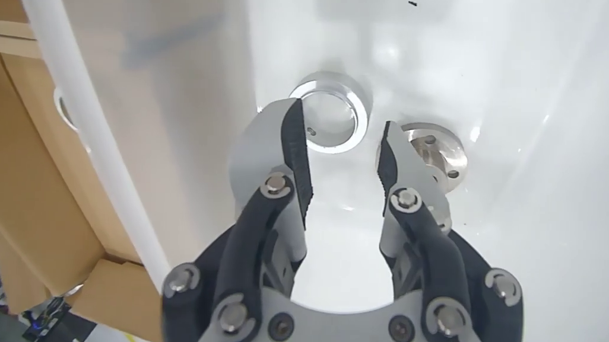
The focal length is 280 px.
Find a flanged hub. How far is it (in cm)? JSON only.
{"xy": [439, 157], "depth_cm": 16.5}
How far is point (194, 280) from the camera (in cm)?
7.1
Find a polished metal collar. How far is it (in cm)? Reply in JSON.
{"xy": [353, 98], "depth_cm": 15.7}
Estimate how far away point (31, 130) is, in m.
0.240
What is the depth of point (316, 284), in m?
0.282
